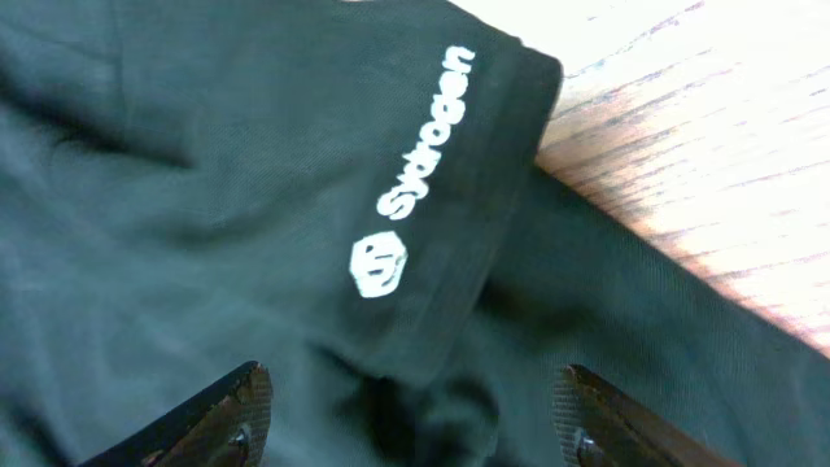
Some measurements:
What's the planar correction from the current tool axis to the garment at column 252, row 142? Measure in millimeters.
left by 57mm, then up by 38mm
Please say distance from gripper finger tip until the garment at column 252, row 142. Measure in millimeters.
104mm
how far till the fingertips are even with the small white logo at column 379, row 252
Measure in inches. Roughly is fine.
2in
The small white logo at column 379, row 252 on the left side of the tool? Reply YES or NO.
YES
